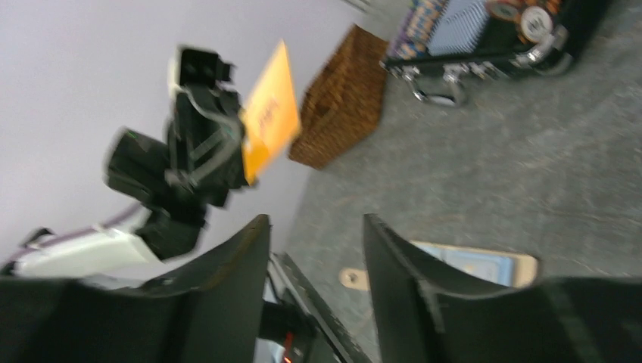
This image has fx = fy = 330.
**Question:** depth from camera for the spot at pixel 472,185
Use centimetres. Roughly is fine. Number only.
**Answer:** 30

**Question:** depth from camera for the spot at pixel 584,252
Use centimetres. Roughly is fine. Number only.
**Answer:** 20

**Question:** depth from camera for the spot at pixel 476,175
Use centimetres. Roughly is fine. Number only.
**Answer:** 30

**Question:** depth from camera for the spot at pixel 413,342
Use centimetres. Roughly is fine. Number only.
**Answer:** 7

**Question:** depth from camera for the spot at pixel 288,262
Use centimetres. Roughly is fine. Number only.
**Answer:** 74

